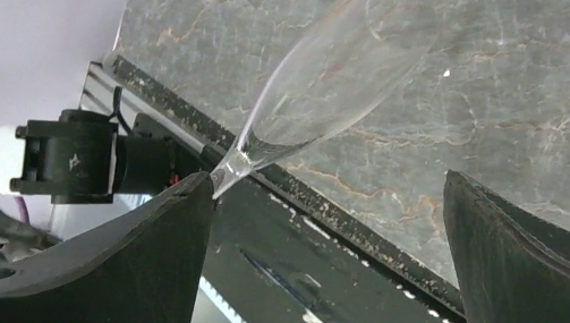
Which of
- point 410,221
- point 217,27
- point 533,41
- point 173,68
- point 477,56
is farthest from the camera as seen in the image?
point 173,68

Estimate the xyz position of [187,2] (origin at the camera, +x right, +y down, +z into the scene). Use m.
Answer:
(-0.114, -0.188, 0.578)

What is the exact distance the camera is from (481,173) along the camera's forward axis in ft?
0.975

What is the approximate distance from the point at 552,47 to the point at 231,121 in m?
0.311

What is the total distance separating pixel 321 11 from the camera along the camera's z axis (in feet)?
1.351

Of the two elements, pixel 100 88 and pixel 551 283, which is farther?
pixel 100 88

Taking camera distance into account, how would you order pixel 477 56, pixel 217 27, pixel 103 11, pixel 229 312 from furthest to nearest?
pixel 103 11
pixel 217 27
pixel 229 312
pixel 477 56

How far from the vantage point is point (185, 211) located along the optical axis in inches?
4.90

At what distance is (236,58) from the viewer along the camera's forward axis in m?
0.498

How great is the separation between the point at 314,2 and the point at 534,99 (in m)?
0.215

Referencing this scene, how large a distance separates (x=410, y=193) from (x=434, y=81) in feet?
0.260

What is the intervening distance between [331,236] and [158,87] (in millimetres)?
334

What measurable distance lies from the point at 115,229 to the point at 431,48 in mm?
279

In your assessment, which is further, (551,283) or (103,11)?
(103,11)

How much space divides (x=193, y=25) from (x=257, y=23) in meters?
0.121

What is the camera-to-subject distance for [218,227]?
1.618ft

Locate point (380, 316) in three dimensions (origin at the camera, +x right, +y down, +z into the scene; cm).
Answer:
(6.8, 10.9, 34.7)

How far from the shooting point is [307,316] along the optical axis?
1.291 ft

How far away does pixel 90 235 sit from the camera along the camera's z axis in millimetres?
102

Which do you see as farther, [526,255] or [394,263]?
[394,263]

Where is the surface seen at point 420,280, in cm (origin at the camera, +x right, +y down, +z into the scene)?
(9.2, 8.0, 32.7)

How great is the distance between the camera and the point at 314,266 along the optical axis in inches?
15.64

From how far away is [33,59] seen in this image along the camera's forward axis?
72.8 centimetres
